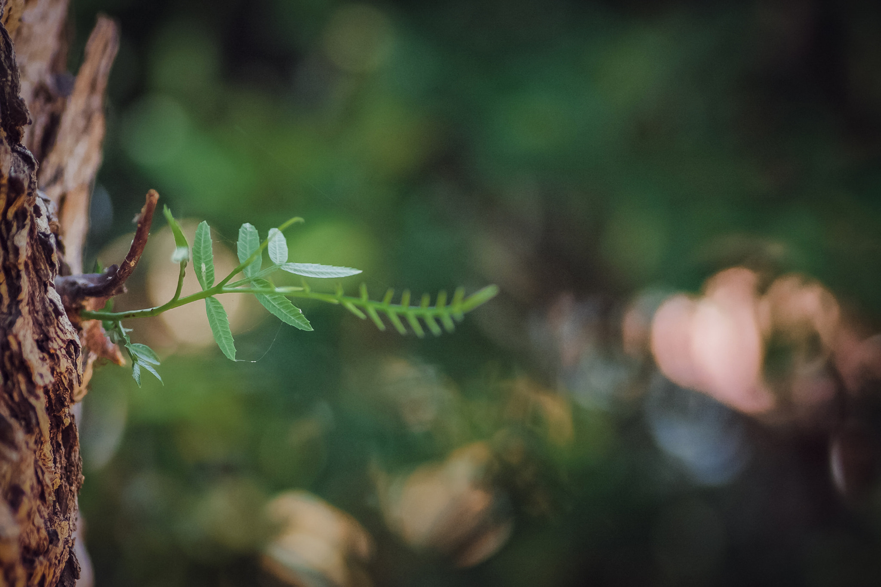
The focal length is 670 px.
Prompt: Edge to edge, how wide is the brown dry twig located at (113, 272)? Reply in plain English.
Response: Approximately 0.7 centimetres.

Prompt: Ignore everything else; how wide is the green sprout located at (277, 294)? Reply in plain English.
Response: That'd be about 3.8 centimetres.

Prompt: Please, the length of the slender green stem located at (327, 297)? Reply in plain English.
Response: It comes to about 10.5 centimetres.

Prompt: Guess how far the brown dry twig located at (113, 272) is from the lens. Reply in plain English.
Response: 19.9 centimetres.

